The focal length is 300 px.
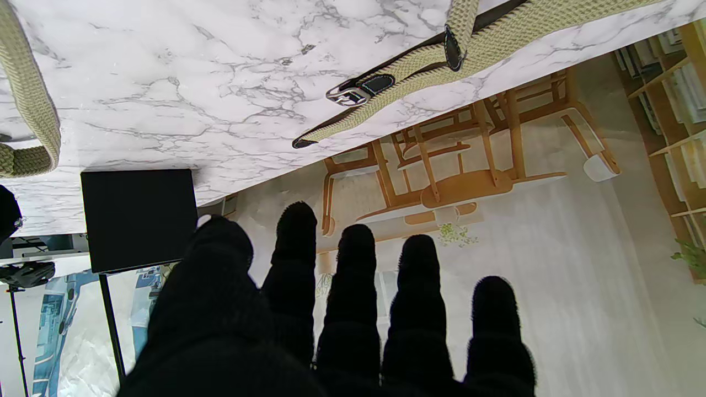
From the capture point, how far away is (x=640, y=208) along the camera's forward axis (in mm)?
520

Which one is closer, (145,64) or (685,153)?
(145,64)

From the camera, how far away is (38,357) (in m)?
2.425

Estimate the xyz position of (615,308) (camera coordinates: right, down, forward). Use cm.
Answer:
(45.8, 16.6, 50.7)

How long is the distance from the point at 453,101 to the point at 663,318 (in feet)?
1.634

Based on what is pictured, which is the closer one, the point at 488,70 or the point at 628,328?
the point at 488,70

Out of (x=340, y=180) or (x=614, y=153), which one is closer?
(x=614, y=153)

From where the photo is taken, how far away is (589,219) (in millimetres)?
543

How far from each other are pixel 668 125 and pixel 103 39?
31.50 inches

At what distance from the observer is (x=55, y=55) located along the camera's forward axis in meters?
0.208

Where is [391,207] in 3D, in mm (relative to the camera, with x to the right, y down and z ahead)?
(101, -8, 680)

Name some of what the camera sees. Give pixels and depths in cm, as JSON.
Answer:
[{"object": "dark buckle", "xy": [358, 91], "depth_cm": 33.0}]

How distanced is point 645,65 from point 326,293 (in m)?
0.752

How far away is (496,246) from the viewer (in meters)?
0.589

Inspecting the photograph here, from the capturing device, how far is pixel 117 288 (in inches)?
80.72

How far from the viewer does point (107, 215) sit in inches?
17.03

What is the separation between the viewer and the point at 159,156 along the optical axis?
42.5cm

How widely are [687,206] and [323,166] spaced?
694 mm
